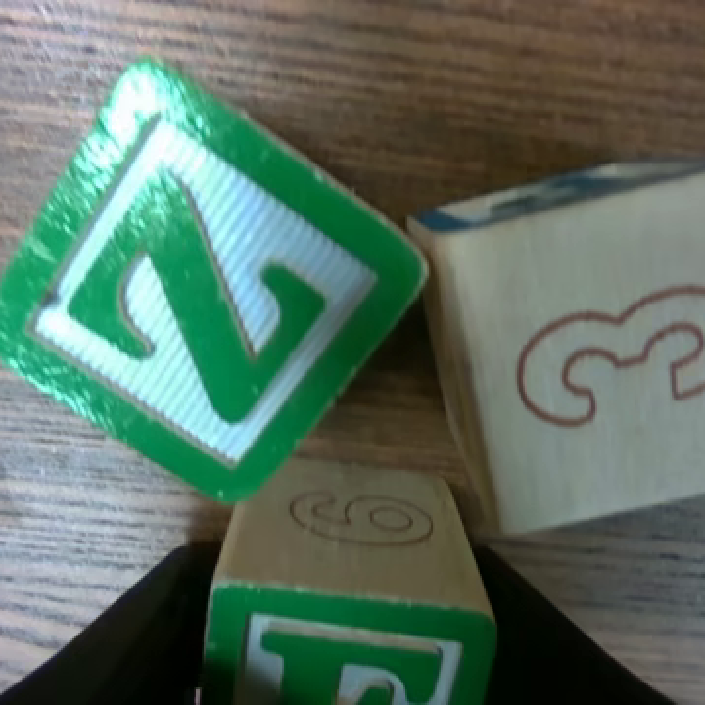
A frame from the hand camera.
Is the straight-line separation between the pale whitish block at (606, 294) and the gripper's fingertips at most 8 cm? yep
Determine if the pale whitish block at (606, 294) sits right or left of the green-faced cube at (210, 284) in the picture. right
Down or up in the image: which way moves the gripper toward the green-faced cube at (210, 284)? up
